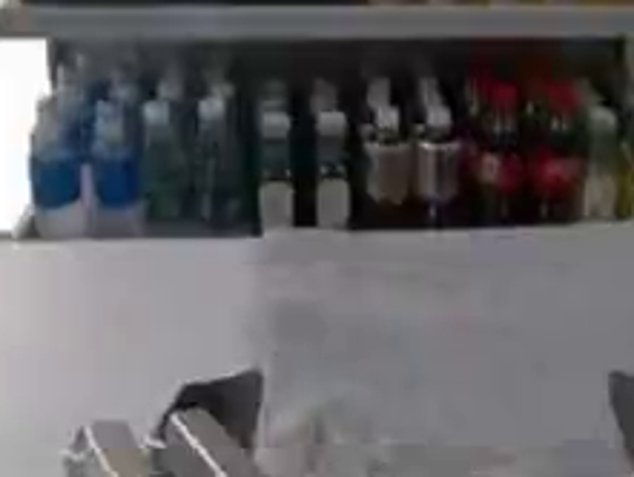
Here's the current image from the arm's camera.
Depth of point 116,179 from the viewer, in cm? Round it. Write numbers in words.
One hundred twenty-three centimetres.
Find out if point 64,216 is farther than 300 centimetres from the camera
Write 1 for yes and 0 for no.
0
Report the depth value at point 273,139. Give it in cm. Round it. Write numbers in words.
One hundred twenty-three centimetres.
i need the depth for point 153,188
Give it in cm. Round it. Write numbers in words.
One hundred twenty-five centimetres.
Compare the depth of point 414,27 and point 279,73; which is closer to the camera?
Point 414,27.
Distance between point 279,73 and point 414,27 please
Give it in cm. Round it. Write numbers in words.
Twenty-eight centimetres.
